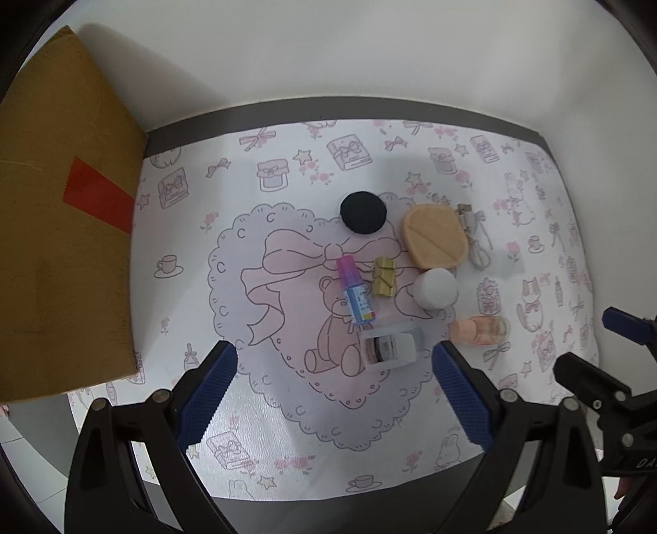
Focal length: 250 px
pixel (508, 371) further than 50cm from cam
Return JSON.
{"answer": false}
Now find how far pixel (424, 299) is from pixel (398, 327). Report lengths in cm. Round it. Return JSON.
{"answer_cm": 3}
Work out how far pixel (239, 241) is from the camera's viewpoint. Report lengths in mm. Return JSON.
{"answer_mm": 216}
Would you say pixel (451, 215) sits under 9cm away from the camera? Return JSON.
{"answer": false}
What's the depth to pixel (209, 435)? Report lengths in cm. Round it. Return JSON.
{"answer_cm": 18}
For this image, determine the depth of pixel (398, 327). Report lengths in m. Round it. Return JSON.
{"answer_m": 0.20}
